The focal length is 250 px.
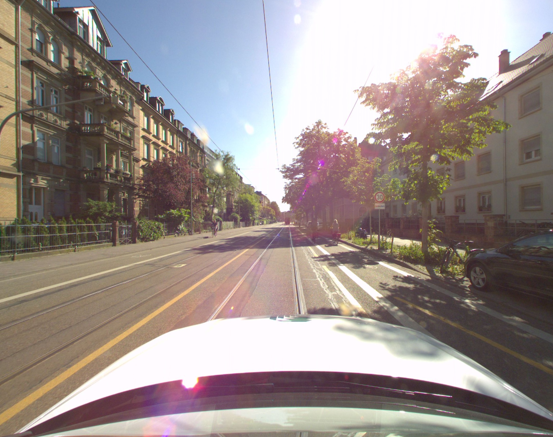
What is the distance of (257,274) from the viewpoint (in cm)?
723

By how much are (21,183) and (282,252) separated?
1732 centimetres

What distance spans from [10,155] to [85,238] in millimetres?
7516

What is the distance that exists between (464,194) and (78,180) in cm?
3194

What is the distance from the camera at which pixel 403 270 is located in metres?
7.80

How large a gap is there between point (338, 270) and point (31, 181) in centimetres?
2074

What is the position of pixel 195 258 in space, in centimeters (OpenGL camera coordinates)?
(-338, -167, -1062)

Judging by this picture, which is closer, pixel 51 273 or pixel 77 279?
pixel 77 279

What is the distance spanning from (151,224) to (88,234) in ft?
16.7

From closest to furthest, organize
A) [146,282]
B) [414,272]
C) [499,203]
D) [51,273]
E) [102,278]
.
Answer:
[146,282] → [102,278] → [414,272] → [51,273] → [499,203]

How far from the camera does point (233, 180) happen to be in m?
44.4

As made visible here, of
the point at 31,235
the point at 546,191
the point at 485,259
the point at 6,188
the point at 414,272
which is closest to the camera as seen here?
the point at 485,259

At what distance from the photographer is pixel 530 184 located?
15.0 meters

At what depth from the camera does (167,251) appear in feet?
45.3

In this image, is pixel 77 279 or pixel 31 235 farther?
pixel 31 235

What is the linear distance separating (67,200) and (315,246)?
19065 mm

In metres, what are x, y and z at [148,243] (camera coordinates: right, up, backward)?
(-9.24, -1.77, -18.42)

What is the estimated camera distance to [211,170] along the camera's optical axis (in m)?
44.6

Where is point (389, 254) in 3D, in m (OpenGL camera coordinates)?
(4.82, -1.52, -10.39)

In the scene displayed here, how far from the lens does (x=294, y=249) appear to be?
13342 mm

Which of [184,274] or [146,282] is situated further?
[184,274]

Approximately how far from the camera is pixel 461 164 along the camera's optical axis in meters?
21.5

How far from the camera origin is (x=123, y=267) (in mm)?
8673
